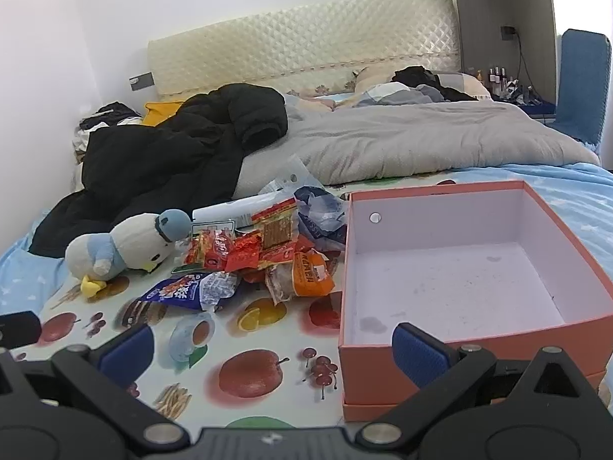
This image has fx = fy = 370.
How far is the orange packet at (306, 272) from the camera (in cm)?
57.4
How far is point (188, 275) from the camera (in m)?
0.644
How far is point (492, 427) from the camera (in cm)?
5.2
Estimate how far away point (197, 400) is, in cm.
41.7
